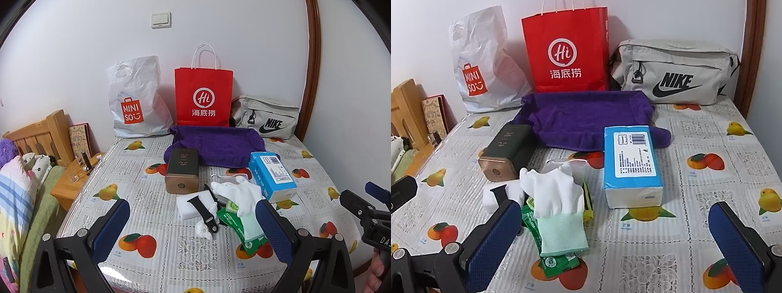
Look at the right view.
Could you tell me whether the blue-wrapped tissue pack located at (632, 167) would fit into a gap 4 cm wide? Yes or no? No.
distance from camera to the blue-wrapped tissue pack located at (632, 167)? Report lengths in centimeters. 35.0
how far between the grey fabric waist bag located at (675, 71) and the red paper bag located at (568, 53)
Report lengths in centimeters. 30.5
